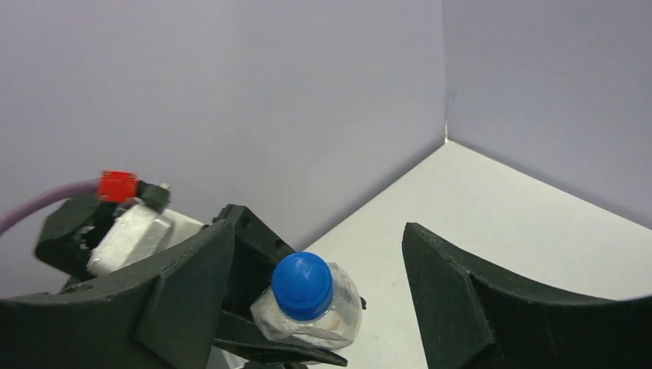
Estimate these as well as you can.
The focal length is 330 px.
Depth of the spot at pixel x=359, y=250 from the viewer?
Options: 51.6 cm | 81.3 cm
81.3 cm
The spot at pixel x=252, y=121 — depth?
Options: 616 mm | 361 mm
616 mm
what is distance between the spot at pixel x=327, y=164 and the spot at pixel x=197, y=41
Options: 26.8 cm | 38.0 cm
38.0 cm
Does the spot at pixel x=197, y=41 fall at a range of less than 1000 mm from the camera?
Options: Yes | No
Yes
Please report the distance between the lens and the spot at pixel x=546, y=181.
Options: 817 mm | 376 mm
817 mm
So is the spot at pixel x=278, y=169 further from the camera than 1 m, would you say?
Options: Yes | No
No
